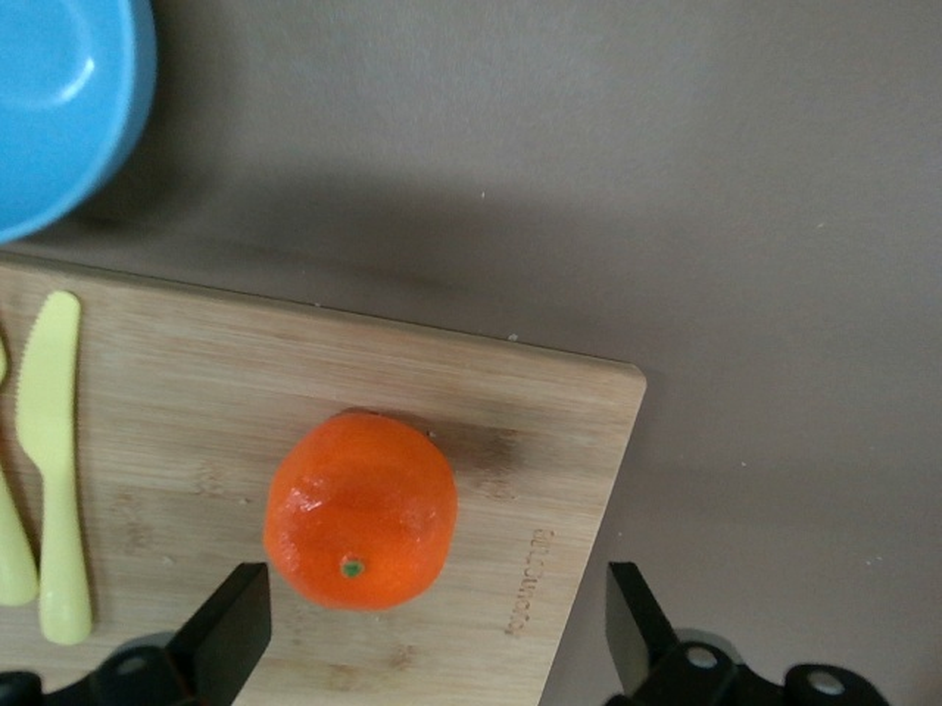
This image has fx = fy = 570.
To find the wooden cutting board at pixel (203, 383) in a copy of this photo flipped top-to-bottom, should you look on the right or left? left
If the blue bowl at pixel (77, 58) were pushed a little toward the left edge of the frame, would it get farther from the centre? yes
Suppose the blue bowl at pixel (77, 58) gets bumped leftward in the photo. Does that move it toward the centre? no
